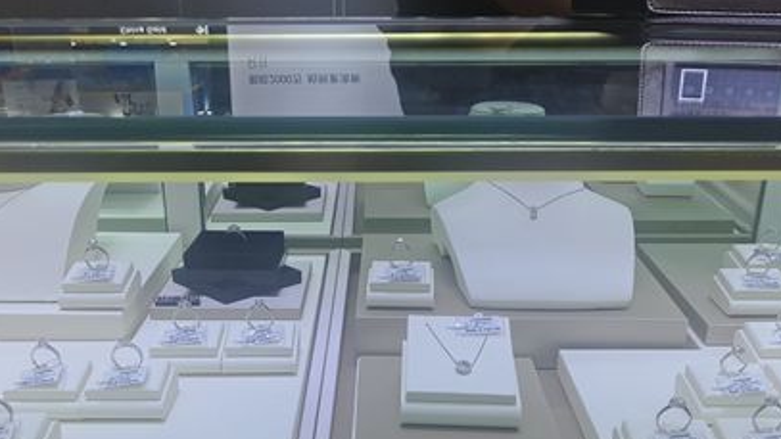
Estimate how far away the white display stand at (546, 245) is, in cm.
87.0
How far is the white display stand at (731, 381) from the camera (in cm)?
61.6
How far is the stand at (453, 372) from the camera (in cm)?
61.2
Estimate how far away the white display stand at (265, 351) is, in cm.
73.9
